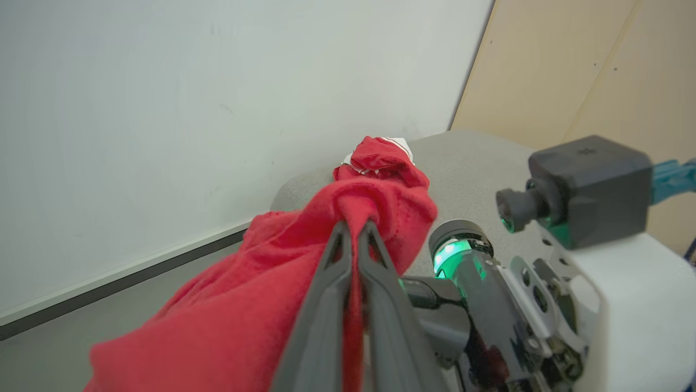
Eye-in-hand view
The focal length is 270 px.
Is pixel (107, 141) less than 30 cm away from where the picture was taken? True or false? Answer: false
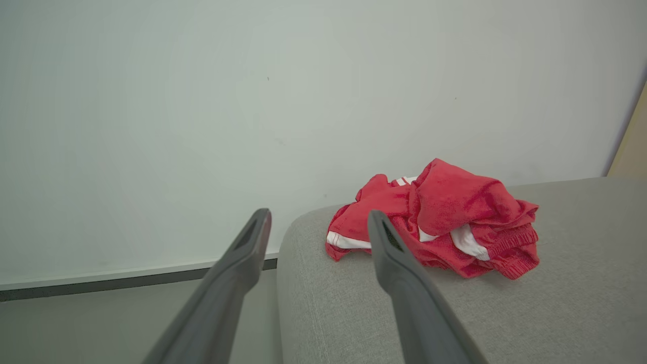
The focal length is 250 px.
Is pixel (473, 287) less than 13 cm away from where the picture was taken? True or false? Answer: false
